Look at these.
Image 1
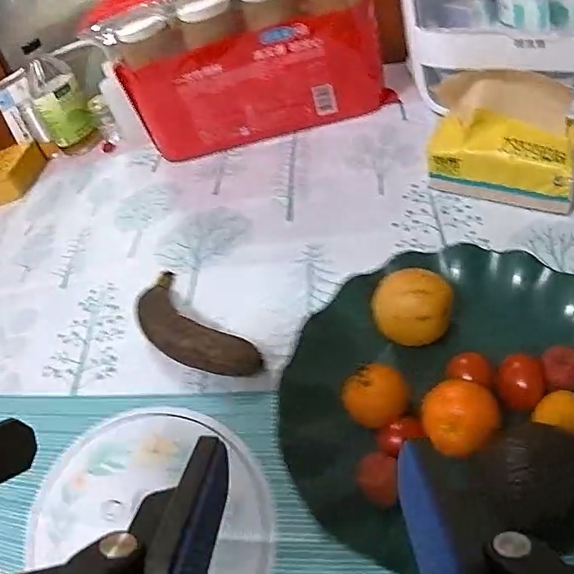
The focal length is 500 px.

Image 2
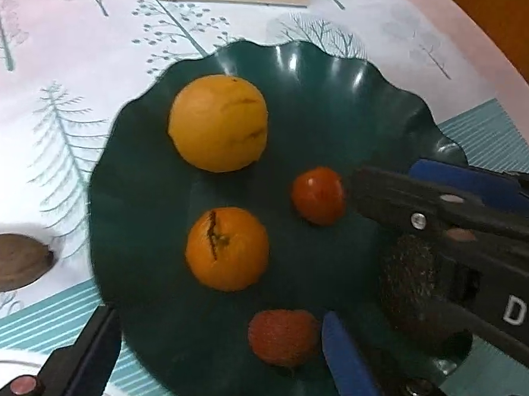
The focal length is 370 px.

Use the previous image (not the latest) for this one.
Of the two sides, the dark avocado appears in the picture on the right.
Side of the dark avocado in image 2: right.
